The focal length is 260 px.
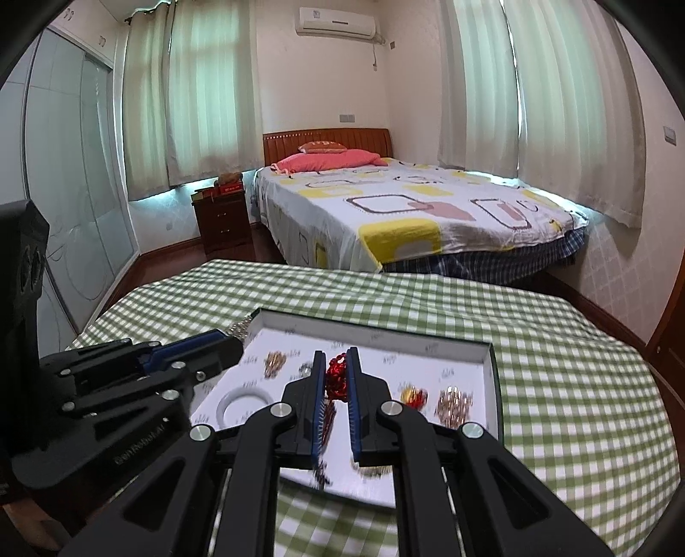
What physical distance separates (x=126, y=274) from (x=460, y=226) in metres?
2.344

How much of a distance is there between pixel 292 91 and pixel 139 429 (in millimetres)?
2778

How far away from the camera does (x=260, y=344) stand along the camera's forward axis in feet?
1.174

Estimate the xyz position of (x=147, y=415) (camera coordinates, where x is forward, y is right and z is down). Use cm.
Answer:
(6.8, -6.6, 4.3)

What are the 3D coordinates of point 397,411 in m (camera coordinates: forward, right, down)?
(0.073, 0.019, 0.036)

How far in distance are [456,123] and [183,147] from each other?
2248mm

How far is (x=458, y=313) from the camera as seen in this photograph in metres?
0.386

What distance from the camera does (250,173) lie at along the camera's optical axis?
2140mm

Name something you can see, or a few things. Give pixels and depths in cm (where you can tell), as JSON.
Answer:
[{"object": "white bangle", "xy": [244, 401]}, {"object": "small red ornament", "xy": [336, 379], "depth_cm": 11.4}]

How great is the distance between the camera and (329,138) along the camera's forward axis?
2267mm

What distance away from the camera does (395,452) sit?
2.43 inches

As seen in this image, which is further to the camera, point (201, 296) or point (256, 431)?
point (201, 296)

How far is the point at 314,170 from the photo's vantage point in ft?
6.175

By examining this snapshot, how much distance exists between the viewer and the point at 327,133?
88.13 inches

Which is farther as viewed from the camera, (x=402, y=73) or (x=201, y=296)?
(x=402, y=73)

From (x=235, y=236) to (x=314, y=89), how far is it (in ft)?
5.478

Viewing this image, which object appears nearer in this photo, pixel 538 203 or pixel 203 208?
pixel 538 203

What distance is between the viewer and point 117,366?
0.104 m
